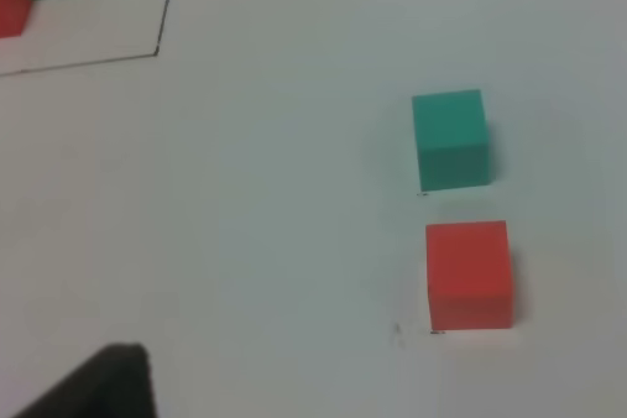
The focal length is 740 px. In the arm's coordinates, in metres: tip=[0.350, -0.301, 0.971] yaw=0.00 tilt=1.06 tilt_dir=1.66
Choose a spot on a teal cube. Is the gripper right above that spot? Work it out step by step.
Teal cube: pixel (450, 136)
Where the gripper would land: below the image
Error right in the image ~ 0.007 m
Error up in the image ~ 0.214 m
Image right, in the arm's axes = (cos(yaw), sin(yaw)) = (cos(0.00), sin(0.00)) = (1.000, 0.000)
Image up, in the arm's axes = (-sin(yaw), cos(yaw)) = (0.000, 1.000)
Move = error right * image right + error up * image up = 0.007 * (1.000, 0.000) + 0.214 * (0.000, 1.000) = (0.007, 0.214) m
New position = tip + move = (0.350, -0.301) + (0.007, 0.214) = (0.357, -0.087) m
Length of the move = sqrt(0.007**2 + 0.214**2) = 0.214 m
Lined up (within 0.02 m)? 0.214 >= 0.02, so no
